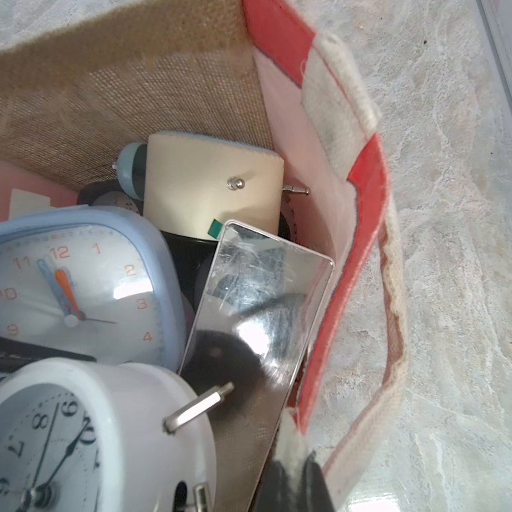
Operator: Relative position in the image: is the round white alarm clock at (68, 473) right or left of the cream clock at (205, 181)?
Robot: left
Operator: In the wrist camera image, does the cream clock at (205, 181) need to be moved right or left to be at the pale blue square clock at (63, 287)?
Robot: left
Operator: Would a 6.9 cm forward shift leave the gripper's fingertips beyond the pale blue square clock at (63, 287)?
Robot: no
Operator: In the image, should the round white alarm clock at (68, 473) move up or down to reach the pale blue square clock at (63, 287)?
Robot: up
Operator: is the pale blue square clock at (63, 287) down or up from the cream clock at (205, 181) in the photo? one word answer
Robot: down
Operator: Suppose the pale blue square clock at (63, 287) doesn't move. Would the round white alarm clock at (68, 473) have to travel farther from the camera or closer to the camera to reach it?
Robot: farther
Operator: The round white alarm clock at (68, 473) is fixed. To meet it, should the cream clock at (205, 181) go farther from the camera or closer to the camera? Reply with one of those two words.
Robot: closer
